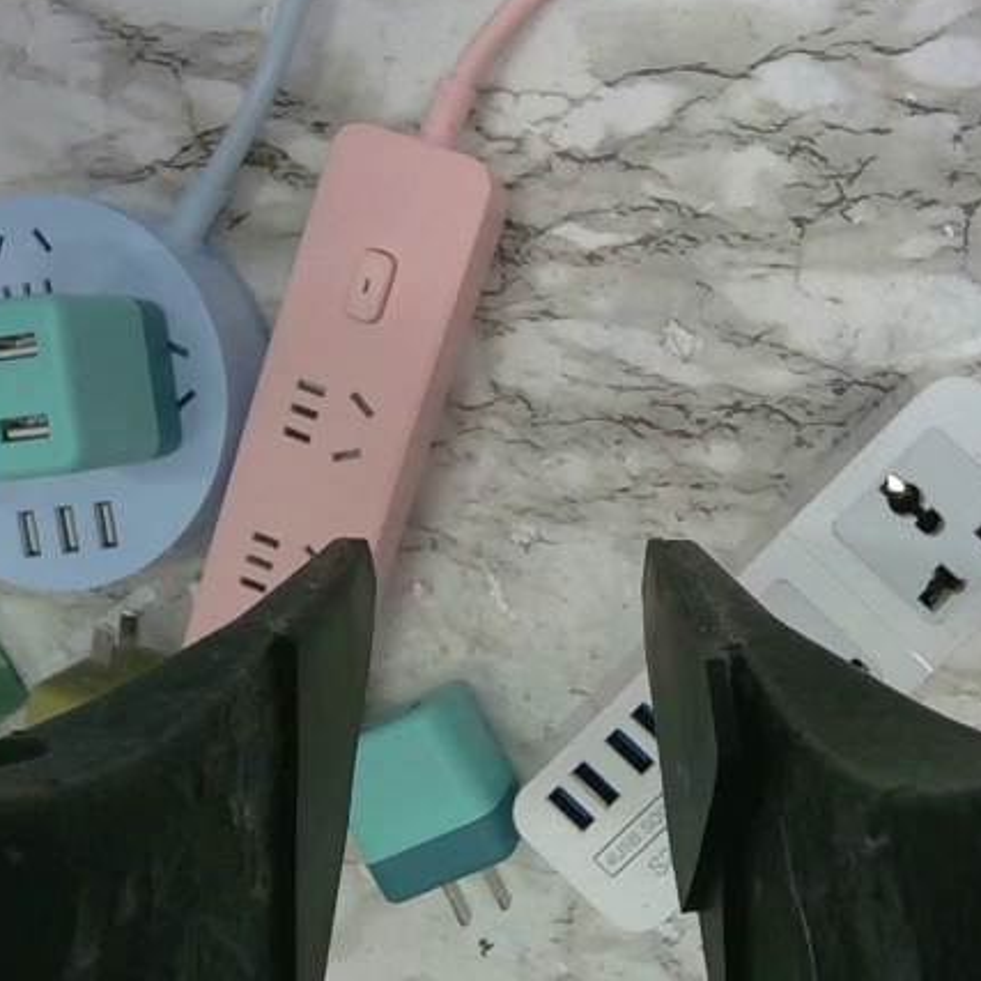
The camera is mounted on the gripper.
Rejecting the object shown lower in the frame, which of the teal plug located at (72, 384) or the pink power strip located at (410, 210) would be chosen? Answer: the pink power strip
Trimming the image upward from its lower edge, which of the pink power strip located at (410, 210) or the white power strip located at (952, 508) is the last to be trimmed off? Answer: the pink power strip
Going left to right through the image, is the pink power strip located at (410, 210) the first of the teal plug and the pink power strip located at (410, 210) you would count? Answer: no
Turn this picture upside down. Is the pink power strip located at (410, 210) then on the left or right of the white power strip located at (952, 508)? Answer: right
To get the teal plug more centred, should the arm rotate the camera a bit left? Answer: yes
If the gripper needs to retreat from the white power strip located at (952, 508), does it go left or right from the camera's viewpoint? Answer: left
